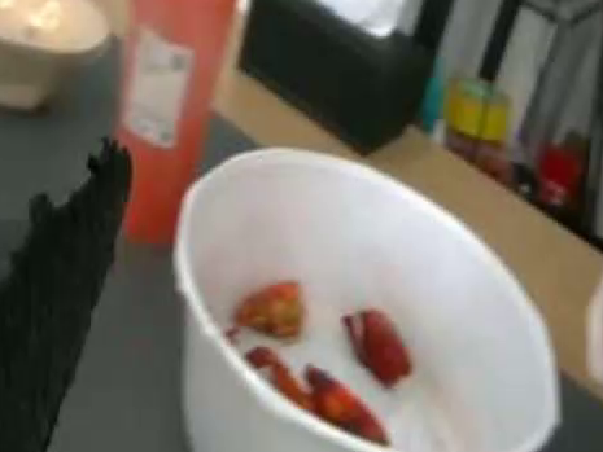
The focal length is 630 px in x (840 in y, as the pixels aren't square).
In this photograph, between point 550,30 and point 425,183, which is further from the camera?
point 550,30

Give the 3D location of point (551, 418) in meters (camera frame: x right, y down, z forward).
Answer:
(0.136, 0.078, 0.339)

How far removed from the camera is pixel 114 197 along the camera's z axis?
0.375 feet

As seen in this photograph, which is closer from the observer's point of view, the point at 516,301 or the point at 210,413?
the point at 210,413

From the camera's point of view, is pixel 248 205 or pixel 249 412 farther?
pixel 248 205

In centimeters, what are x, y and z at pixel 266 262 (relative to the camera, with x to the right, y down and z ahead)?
(-2.5, 1.9, 46.5)

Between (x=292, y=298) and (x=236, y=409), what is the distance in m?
0.16

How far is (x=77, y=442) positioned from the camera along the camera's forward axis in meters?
0.36

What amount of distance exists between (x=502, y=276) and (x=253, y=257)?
177 millimetres

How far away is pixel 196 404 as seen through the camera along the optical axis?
0.35 metres

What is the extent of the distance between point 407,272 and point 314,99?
314mm

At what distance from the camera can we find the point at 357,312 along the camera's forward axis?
0.49 metres

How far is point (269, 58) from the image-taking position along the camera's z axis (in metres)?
0.77

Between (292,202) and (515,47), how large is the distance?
60.25 inches

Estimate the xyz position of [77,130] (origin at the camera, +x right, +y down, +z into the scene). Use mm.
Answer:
(-196, -64, 563)

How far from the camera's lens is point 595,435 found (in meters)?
0.51

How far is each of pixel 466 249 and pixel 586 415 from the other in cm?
17.6

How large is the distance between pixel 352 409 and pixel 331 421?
0.045ft

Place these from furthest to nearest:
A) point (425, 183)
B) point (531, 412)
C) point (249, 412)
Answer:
point (425, 183)
point (531, 412)
point (249, 412)

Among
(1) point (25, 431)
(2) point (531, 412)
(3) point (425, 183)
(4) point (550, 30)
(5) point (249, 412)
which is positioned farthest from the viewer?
(4) point (550, 30)

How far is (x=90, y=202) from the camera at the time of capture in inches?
4.09

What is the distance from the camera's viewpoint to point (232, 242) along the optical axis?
17.16 inches

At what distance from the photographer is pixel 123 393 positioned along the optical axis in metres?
0.39
